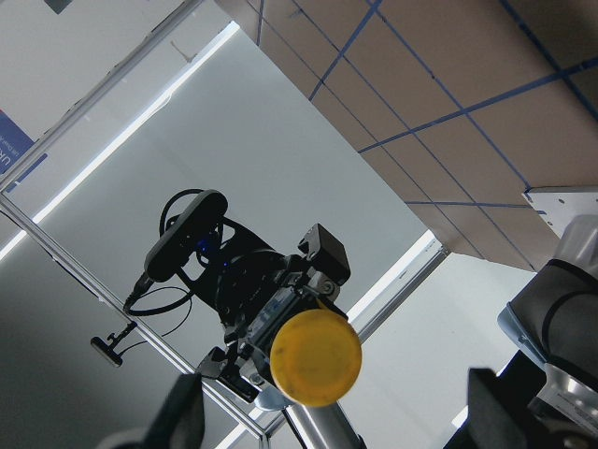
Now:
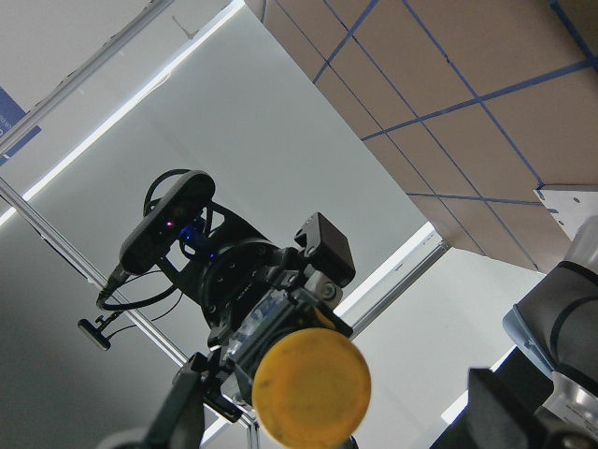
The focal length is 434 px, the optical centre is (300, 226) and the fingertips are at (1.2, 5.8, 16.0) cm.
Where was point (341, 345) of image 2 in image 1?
[337, 321]
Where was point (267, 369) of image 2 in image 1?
[281, 339]
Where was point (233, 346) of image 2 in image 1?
[249, 334]
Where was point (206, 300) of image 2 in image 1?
[222, 303]
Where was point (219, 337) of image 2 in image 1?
[235, 331]
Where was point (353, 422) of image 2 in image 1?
[348, 382]
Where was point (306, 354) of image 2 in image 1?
[310, 328]
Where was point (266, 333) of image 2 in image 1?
[277, 320]
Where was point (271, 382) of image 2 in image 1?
[284, 349]
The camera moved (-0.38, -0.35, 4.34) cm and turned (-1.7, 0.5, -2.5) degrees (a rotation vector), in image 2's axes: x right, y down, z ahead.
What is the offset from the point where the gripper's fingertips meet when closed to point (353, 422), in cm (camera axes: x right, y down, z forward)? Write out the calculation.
In image 1: (348, 382)
Lens distortion: small
Corrected for the turn = (348, 382) rotated by (1.7, -0.5, 2.5) degrees = (337, 369)
Shift in y = 369 - 422 = -53 px
Pixels from centre = 369 - 226 = 143 px
Depth = (focal length · move down - pixels from centre · move ahead) / shift = (434 · (-0.35) - 143 · 4.34) / (-53) = (-151.9 - 620.62) / (-53) = -772.52 / (-53) = 14.6 cm
Right of the camera = (x - centre x) · depth / focal length = (353 - 300) · 14.6 / 434 = 1.8 cm
Down from the camera = (y - centre y) · depth / focal length = (422 - 226) · 14.6 / 434 = 6.6 cm
From the fingertips = (right, down, depth) - fingertips = (1.8, 6.6, 14.6) - (1.2, 5.8, 16.0) = (0.6, 0.8, -1.4) cm
Between the fingers? yes
